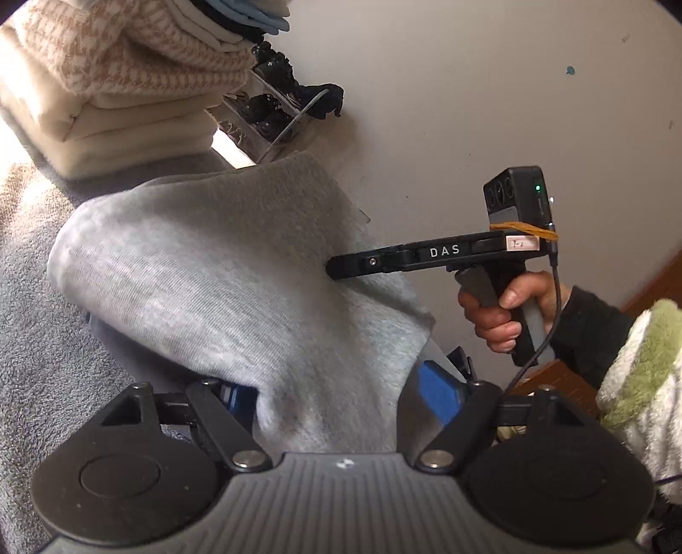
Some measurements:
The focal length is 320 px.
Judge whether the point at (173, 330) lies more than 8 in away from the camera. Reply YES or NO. NO
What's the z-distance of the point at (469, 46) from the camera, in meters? I'd estimate 0.966 m.
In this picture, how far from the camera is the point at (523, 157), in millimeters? Maybe 1157 mm.
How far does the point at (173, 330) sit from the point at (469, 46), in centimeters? Roughly 147.8 cm in a straight line.
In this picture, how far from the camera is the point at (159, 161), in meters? Roughly 0.279 m from the viewpoint.
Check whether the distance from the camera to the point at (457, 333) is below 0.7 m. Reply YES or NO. NO
